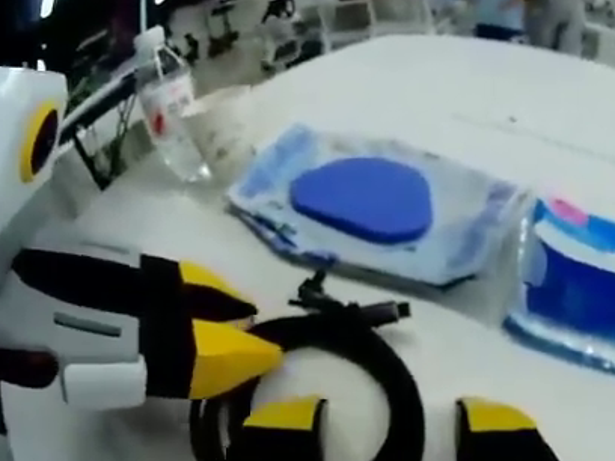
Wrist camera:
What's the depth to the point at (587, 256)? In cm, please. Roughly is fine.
Approximately 10 cm.

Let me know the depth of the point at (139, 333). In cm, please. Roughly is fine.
10 cm.

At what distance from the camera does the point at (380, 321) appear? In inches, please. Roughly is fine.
About 5 in from the camera.

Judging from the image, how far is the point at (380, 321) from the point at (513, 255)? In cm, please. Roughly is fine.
Estimated: 10 cm.

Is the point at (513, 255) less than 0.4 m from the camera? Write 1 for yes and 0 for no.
1

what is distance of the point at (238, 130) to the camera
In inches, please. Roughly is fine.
I'd estimate 11 in.

